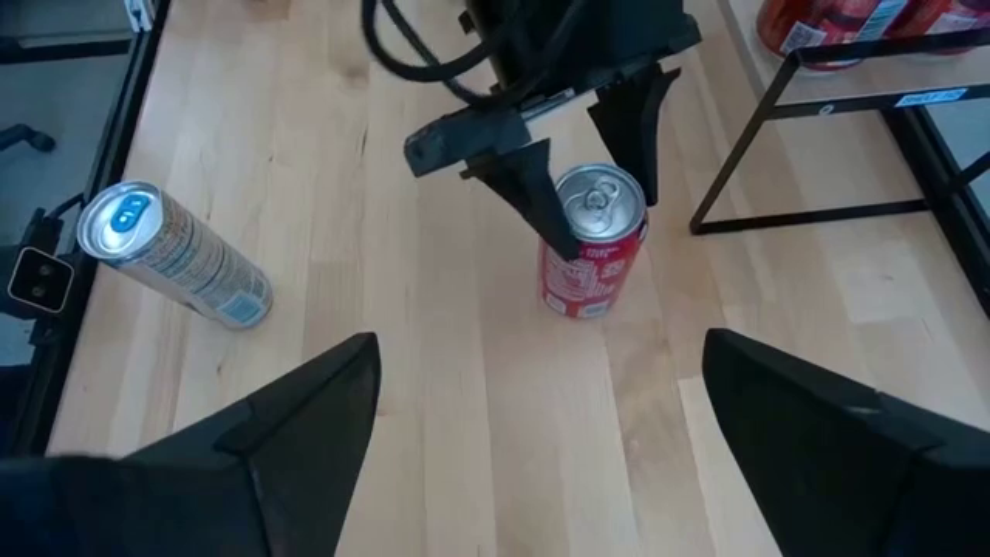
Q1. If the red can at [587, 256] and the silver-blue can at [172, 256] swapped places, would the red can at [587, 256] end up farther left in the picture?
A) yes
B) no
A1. A)

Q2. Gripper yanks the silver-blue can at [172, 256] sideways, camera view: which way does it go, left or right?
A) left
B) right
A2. B)

